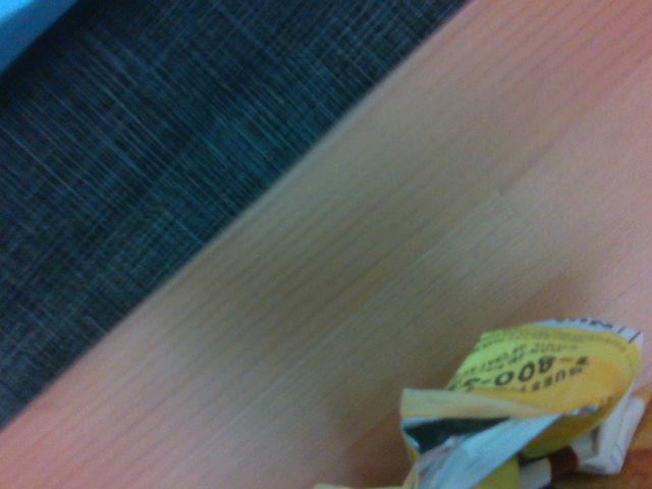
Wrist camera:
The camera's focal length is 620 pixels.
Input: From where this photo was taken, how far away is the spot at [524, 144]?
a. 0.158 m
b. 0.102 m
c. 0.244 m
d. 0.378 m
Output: a. 0.158 m
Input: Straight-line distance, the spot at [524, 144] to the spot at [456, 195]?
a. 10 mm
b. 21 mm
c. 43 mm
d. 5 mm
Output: b. 21 mm
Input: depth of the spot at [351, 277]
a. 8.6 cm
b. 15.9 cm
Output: b. 15.9 cm
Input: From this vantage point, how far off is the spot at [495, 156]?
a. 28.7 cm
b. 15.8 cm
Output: b. 15.8 cm
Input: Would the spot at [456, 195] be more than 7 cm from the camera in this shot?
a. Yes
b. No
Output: a. Yes
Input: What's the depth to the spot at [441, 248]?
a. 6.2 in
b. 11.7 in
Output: a. 6.2 in
